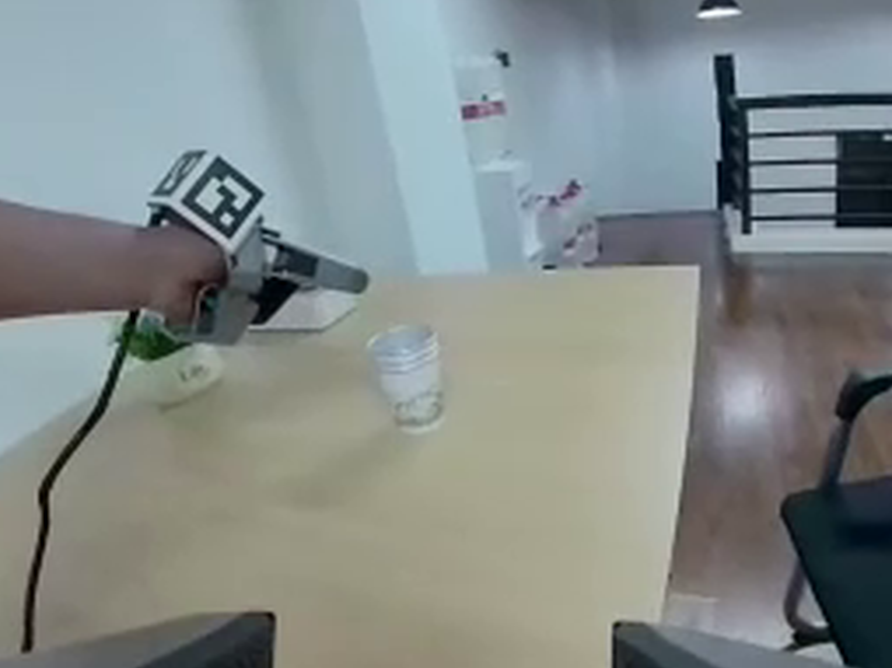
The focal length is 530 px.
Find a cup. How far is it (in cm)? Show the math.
Location: (414, 379)
Endpoints: (407, 327), (407, 424)
Apparent size = 424 - 327 = 97 px
Actual size ≈ 10.3 cm
Depth = focal length * actual size / apparent size = 530 * 10.3 / 97 = 56.3 cm
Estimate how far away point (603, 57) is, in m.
4.450
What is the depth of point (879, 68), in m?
3.806
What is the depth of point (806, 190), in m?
3.420
